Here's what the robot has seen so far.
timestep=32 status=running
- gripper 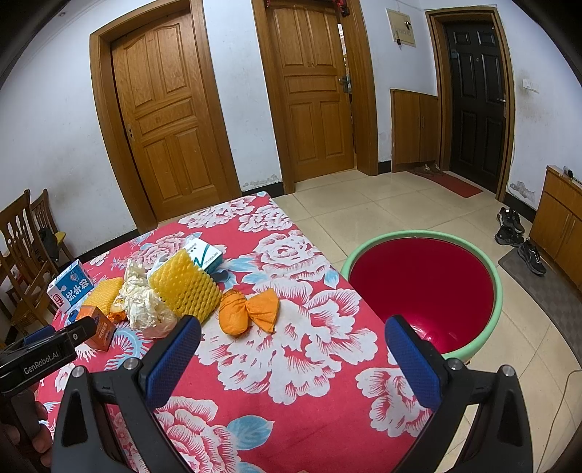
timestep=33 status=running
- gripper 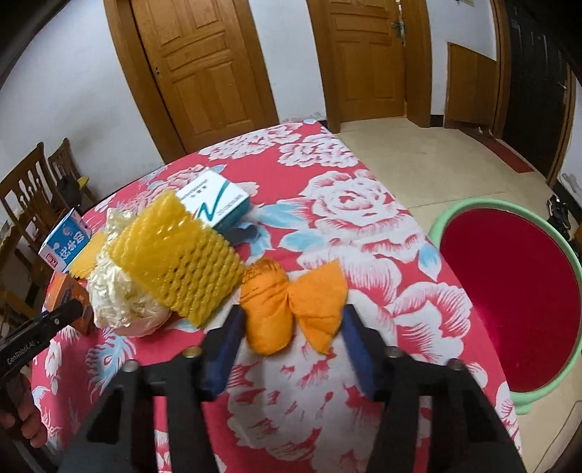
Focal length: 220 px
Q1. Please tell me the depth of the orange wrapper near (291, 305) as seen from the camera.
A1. 126 mm.

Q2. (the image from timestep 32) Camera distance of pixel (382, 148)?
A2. 1908 mm.

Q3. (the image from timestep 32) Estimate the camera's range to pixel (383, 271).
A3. 390 mm.

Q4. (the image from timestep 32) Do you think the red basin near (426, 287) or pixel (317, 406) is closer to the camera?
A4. Pixel (317, 406).

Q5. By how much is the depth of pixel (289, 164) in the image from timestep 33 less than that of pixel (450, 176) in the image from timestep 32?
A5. 1655 mm.

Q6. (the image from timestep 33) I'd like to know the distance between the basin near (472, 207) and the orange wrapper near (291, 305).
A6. 250 mm.

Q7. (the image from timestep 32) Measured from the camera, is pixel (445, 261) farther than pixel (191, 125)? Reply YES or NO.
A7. NO.

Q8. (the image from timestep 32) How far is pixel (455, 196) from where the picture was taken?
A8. 1536 mm.

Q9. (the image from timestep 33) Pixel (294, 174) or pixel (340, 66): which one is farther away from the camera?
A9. Pixel (340, 66).

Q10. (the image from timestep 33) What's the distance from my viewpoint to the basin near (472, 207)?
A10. 203 mm.

